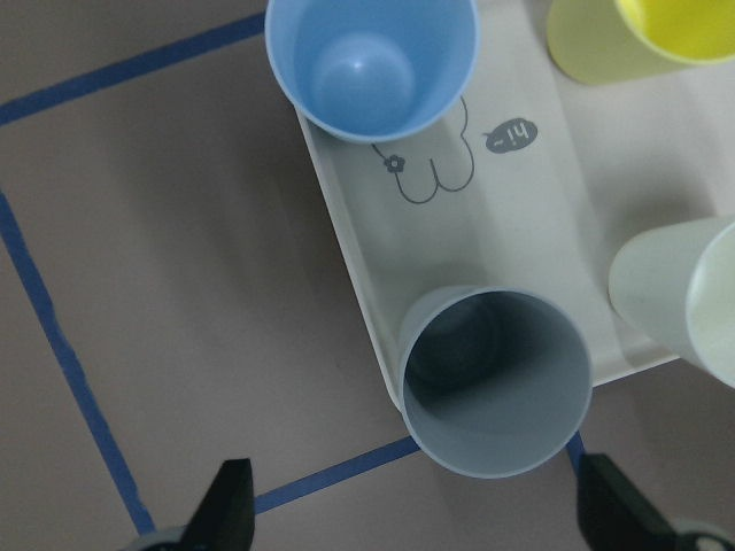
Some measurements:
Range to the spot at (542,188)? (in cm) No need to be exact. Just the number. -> 28
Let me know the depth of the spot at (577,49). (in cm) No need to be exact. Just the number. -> 25
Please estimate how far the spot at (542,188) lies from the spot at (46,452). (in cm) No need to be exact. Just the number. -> 29
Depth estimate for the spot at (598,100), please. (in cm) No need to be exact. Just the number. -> 27
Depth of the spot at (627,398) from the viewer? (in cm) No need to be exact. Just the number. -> 29
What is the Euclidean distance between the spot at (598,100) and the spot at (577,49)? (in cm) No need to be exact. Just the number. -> 3
